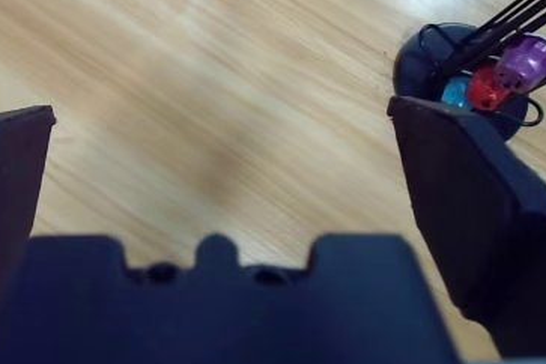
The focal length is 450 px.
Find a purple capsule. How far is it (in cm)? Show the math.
Position in the image: (531, 57)
Endpoints: (510, 43), (541, 82)
Size in the image = √((541 - 510)² + (82 - 43)²) = 50 px
Physical size ≈ 3.0 cm
Distance = focal length · physical size / size in the image = 450 · 3.0 / 50 = 27.0 cm
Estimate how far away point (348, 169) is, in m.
0.350
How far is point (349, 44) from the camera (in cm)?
37.9
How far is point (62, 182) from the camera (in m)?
0.328
